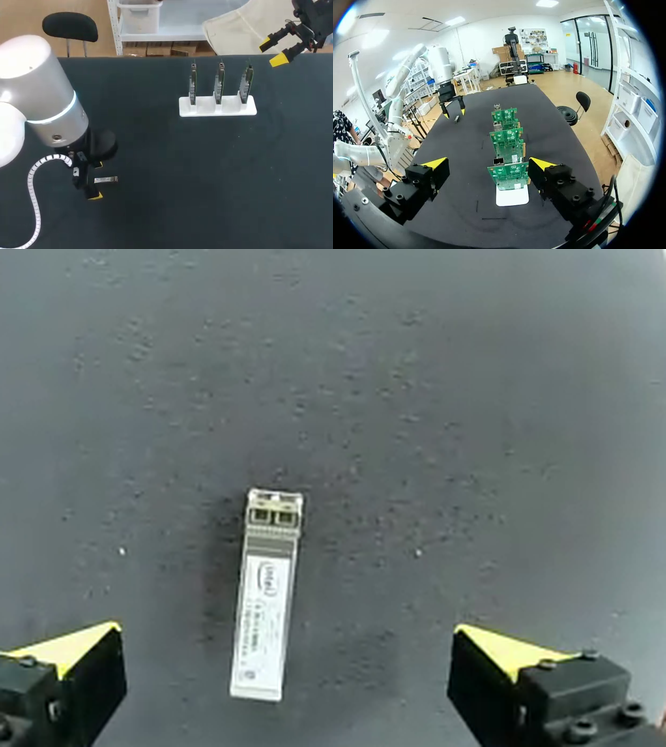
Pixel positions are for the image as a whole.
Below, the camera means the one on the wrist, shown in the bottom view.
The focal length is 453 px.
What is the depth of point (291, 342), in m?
0.12
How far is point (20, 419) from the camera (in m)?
0.12
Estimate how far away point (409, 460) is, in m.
0.12
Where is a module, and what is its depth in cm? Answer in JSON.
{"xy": [265, 595], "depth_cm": 11.0}
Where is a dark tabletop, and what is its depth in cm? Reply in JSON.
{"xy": [286, 265], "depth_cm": 13.0}
